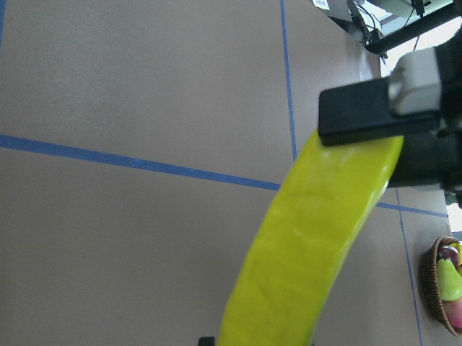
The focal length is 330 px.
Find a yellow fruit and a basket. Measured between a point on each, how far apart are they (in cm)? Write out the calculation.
Yellow fruit: at (333, 187), depth ≈ 13.5 cm
Basket: at (430, 288), depth ≈ 75.8 cm
Difference in the image plane ≈ 48.4 cm
Depth difference = 75.8 - 13.5 = 62.3 cm
Distance = √(difference in the image plane² + depth difference²) = √(48.4² + 62.3²) = 78.9 cm
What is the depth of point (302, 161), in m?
0.147
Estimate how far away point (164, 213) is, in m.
0.343
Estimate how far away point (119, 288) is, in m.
0.296
